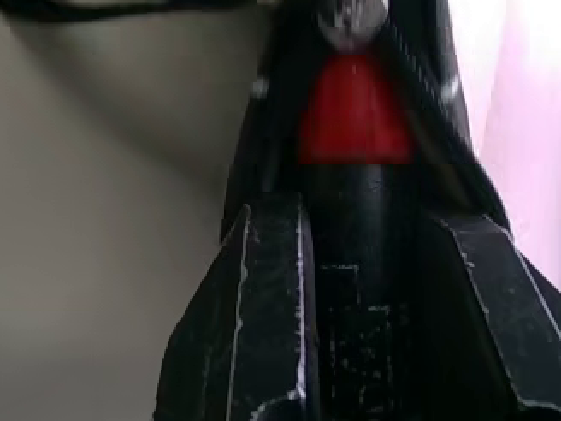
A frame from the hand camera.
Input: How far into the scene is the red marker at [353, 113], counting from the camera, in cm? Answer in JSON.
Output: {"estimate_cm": 9.0}
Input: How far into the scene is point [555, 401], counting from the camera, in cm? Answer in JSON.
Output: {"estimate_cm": 5.9}
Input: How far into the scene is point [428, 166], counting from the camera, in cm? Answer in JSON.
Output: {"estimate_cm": 9.1}
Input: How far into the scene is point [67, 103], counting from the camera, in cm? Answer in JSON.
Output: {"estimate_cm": 10.7}
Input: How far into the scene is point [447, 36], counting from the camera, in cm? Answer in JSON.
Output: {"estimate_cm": 9.5}
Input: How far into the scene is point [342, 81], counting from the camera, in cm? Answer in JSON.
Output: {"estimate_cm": 9.1}
